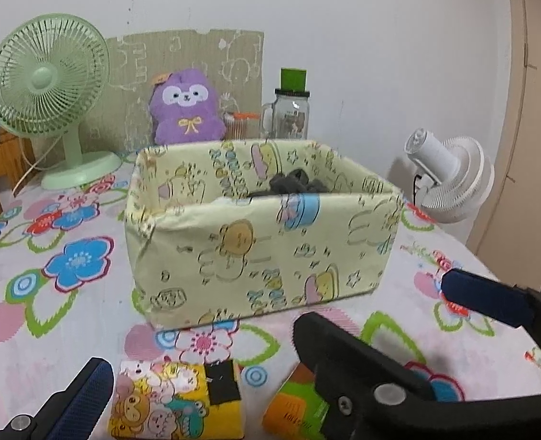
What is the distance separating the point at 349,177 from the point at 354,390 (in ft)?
0.743

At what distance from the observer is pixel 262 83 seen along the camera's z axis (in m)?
0.659

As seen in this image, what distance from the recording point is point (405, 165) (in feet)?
2.997

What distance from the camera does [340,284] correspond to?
0.741 ft

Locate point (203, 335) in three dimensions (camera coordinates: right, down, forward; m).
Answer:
(-0.048, 0.083, 0.196)

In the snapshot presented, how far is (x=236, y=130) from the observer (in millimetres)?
612

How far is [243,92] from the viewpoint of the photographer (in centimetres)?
65.5

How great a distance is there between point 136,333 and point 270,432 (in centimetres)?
12.4

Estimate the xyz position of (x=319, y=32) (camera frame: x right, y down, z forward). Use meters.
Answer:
(0.138, -0.482, 0.632)

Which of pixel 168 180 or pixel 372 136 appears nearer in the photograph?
pixel 168 180

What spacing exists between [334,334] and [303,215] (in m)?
0.105

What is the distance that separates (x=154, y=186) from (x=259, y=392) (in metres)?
0.211

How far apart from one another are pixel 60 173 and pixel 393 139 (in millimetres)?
886

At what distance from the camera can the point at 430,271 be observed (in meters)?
0.295

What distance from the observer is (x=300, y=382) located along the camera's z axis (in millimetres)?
146

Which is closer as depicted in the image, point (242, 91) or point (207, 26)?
point (207, 26)

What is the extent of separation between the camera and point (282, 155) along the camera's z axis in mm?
315

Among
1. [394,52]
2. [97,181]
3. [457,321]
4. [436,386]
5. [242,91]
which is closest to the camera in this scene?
[436,386]

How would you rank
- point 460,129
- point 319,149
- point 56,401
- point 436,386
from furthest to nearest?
point 460,129
point 319,149
point 436,386
point 56,401

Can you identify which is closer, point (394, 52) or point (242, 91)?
point (242, 91)

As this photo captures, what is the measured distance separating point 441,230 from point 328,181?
224 millimetres

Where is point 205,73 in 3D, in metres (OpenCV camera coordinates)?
(-0.135, -0.342, 0.605)

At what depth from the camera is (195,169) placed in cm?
28.8
